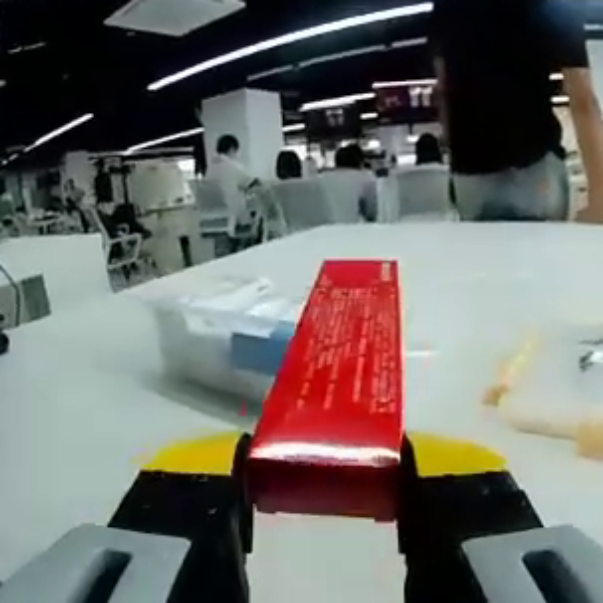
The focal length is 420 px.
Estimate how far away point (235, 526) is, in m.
0.070
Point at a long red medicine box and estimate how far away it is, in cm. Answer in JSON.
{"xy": [325, 454], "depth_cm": 9.5}
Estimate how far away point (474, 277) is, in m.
0.574
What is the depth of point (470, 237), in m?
0.868
